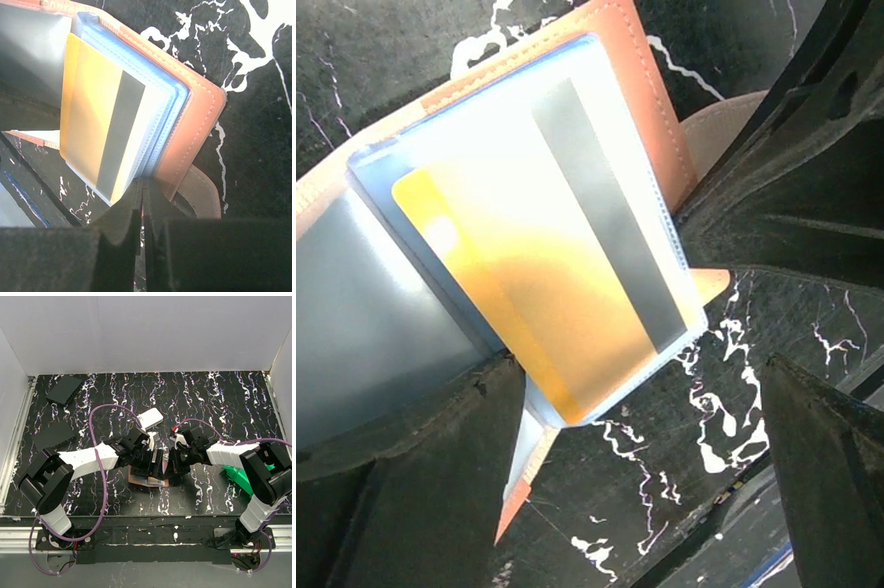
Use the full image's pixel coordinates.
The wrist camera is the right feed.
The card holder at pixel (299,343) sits 8 cm from the gripper's fingertips.
